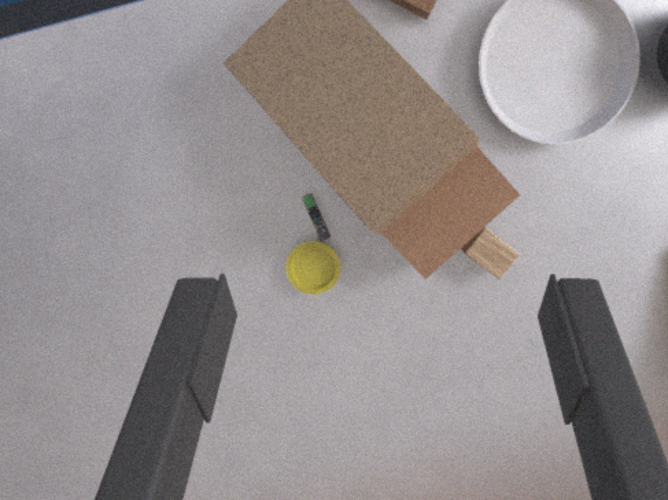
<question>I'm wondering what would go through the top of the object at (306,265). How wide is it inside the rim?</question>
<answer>~4.1 cm</answer>
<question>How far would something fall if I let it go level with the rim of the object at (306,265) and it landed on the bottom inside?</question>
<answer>~0.8 cm</answer>
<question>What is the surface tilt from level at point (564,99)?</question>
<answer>~0°</answer>
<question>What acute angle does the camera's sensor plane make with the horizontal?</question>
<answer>~14°</answer>
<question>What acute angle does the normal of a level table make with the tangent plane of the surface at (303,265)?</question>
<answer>~90°</answer>
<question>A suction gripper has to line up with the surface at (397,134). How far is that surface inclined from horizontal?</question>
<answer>~16°</answer>
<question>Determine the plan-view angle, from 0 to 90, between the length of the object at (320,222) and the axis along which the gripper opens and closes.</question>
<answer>~67°</answer>
